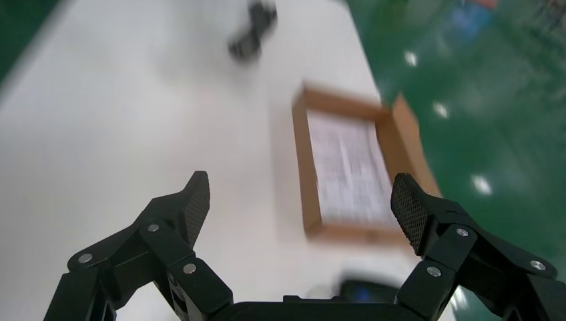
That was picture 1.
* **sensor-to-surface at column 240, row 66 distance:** 0.527 meters.
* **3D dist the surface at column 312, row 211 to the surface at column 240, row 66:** 0.304 meters.
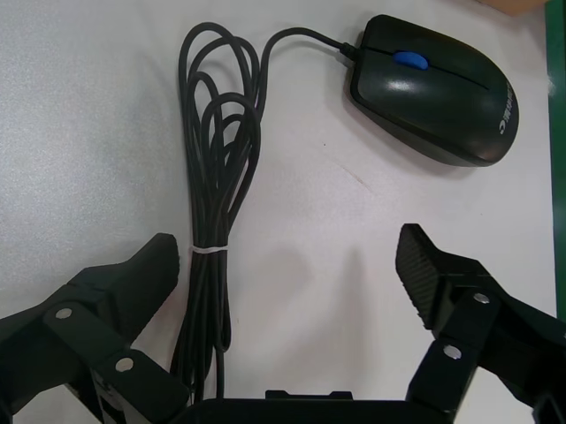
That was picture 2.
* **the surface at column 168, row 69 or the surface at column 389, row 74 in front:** The surface at column 168, row 69.
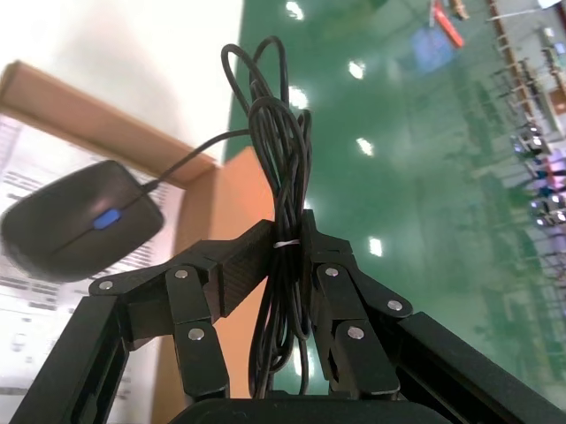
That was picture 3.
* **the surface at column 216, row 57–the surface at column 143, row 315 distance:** 0.415 meters.
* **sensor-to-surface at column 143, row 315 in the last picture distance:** 0.109 meters.
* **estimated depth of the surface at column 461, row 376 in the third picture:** 0.082 meters.
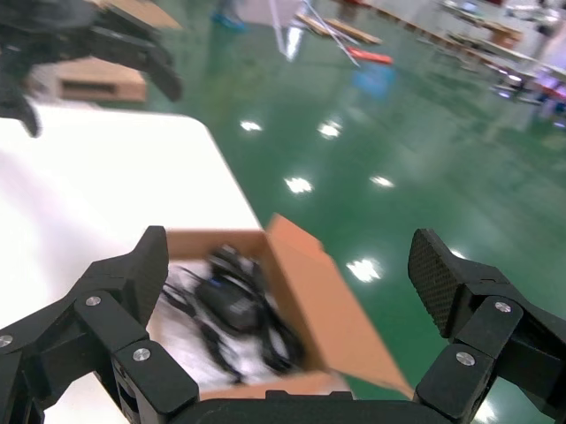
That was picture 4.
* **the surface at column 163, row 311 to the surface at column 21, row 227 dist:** 0.238 meters.
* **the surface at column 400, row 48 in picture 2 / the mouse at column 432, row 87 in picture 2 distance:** 0.028 meters.
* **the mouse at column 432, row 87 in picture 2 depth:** 0.219 meters.
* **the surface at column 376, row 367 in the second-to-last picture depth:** 0.082 meters.
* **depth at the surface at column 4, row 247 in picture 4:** 0.482 meters.
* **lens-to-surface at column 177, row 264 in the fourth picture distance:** 0.541 meters.
